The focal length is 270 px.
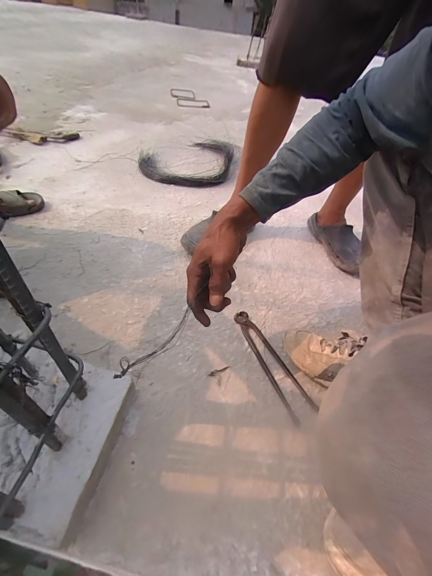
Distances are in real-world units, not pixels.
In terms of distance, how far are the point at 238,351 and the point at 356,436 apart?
44.8 cm

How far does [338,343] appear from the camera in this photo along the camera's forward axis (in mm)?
508

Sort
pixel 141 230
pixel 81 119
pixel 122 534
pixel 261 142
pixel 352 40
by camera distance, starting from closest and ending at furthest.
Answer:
pixel 122 534 < pixel 352 40 < pixel 261 142 < pixel 141 230 < pixel 81 119

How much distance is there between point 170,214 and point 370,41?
625mm

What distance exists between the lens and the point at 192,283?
394 mm

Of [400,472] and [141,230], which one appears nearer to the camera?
[400,472]

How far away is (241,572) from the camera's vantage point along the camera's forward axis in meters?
0.34

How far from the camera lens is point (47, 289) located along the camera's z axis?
24.65 inches

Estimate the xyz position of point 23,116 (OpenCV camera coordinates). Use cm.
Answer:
(-103.8, -92.6, 146.1)

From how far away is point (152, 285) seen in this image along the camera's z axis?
2.188 ft

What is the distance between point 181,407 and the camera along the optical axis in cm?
47.2

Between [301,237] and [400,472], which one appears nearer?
[400,472]

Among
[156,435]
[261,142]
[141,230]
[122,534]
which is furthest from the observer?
[141,230]

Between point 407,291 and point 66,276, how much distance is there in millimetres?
712

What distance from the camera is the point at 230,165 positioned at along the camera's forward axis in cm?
111.9

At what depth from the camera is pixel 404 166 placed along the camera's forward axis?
37.6cm

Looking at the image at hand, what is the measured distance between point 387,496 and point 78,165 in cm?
133.8

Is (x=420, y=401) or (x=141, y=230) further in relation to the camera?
(x=141, y=230)

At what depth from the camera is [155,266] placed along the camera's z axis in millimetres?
717

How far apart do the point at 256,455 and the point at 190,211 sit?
2.430ft

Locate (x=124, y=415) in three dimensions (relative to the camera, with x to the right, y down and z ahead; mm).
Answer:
(-152, 212, 449)

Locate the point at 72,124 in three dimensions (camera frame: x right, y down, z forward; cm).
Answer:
(-77.8, -88.6, 146.9)

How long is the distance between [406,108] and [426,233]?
0.19m
